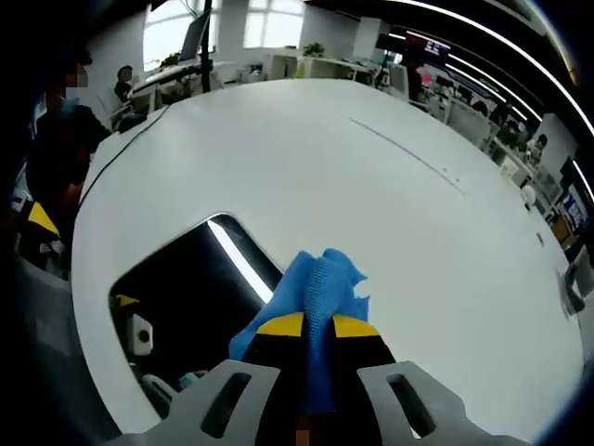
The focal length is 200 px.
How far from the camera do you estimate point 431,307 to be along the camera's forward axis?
14.5 cm

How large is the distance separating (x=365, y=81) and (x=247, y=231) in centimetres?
430.6

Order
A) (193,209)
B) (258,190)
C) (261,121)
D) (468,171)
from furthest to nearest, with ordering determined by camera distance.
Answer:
1. (468,171)
2. (261,121)
3. (258,190)
4. (193,209)

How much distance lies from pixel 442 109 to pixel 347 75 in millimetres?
2478

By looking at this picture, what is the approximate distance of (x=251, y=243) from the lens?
0.16 metres

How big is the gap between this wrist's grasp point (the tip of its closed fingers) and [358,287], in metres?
0.04

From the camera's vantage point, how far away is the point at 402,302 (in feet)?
0.48

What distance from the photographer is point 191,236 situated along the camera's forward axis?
0.510 ft

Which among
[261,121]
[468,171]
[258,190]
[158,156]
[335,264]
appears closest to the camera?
[335,264]

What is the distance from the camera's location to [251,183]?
212 millimetres

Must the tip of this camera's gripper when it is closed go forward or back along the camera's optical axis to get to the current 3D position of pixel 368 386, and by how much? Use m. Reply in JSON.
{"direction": "back", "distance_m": 0.082}

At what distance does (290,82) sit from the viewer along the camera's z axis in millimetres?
611

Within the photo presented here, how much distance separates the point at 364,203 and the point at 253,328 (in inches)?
6.70

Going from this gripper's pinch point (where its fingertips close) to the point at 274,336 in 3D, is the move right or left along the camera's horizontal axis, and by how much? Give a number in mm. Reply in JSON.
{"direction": "left", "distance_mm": 27}

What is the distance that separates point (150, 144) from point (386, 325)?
1.479 ft

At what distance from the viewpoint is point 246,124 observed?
0.31m

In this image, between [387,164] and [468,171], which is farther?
[468,171]

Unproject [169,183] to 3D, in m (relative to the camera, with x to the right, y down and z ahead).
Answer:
(-0.176, -0.056, 0.199)

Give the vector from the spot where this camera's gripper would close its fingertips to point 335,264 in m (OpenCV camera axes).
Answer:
(0.006, -0.032, -0.004)

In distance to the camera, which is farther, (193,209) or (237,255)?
(193,209)

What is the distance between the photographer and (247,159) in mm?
241

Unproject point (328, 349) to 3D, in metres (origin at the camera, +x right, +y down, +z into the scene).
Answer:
(0.011, 0.065, 0.089)

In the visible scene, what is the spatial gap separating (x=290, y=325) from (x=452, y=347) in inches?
6.25

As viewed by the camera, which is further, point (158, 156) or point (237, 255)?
point (158, 156)

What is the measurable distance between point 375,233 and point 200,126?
1.176ft

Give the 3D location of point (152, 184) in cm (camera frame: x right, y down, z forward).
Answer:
(-20.6, -5.7, 19.5)

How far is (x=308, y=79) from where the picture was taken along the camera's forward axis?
2.297 feet
